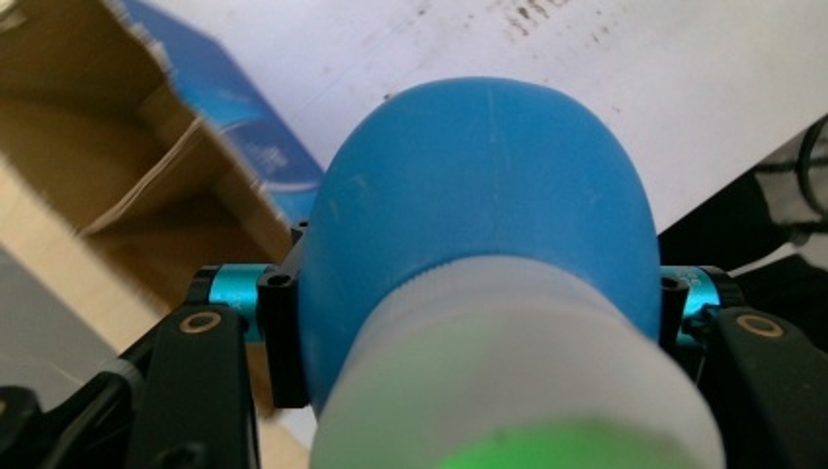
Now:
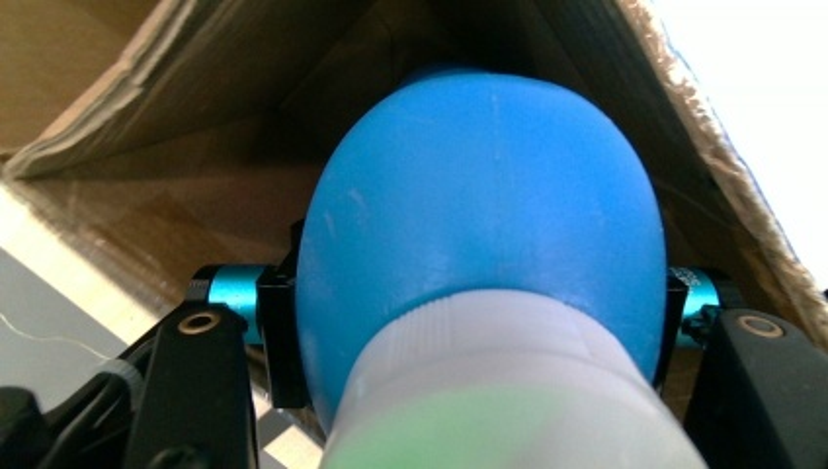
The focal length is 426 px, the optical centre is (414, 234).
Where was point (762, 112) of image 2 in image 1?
hidden
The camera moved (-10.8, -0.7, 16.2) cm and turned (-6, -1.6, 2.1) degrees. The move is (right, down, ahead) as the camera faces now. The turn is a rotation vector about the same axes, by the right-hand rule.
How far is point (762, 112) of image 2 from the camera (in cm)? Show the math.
Match in image 1: hidden, so can't triangulate
Depth by eye ≈ 22.9 cm
